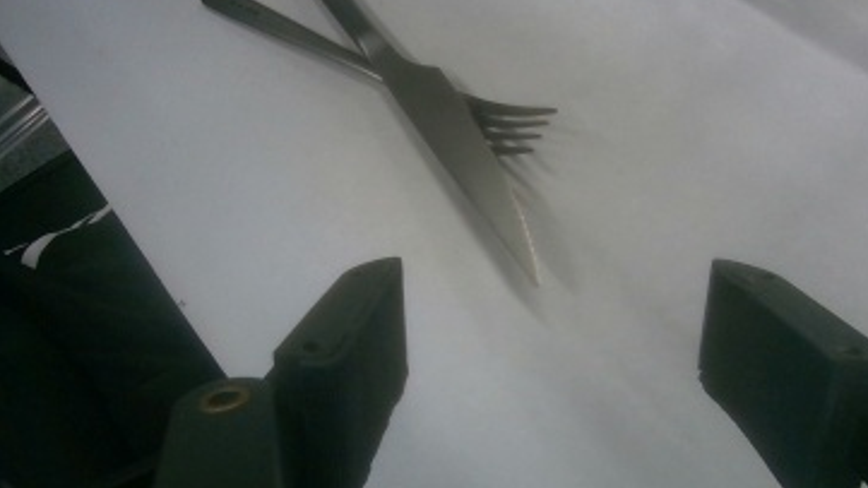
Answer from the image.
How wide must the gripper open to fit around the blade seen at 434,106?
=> Approx. 0.6 in
